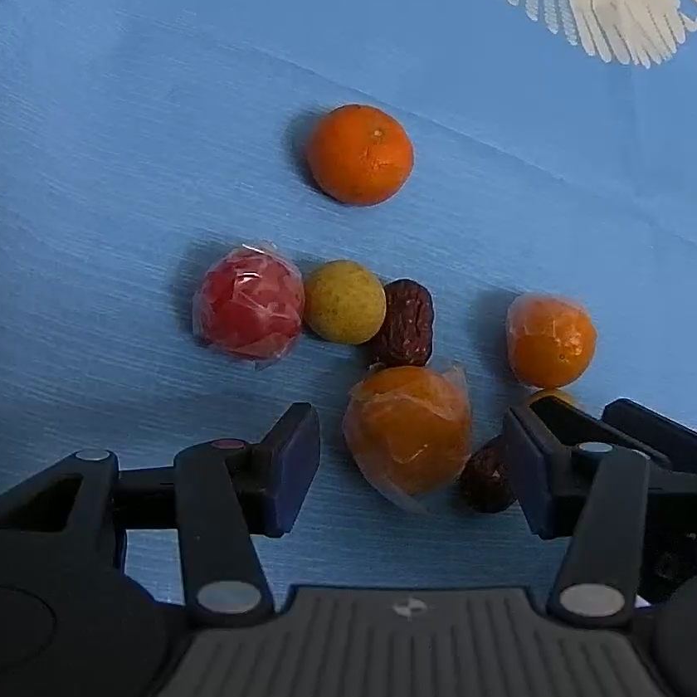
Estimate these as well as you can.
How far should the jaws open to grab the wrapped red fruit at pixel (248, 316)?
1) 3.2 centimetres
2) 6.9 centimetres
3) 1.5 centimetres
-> 1) 3.2 centimetres
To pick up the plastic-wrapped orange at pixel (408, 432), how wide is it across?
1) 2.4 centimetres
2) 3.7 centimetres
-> 2) 3.7 centimetres
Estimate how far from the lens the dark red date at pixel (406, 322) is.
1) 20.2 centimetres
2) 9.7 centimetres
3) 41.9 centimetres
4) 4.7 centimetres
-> 1) 20.2 centimetres
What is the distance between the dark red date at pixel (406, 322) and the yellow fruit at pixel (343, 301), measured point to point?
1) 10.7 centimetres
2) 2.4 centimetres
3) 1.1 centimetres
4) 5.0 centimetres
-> 2) 2.4 centimetres
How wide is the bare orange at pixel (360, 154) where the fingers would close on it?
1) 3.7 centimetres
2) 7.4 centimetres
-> 1) 3.7 centimetres
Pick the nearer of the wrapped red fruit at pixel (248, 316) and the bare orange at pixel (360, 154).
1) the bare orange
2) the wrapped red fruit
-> 2) the wrapped red fruit
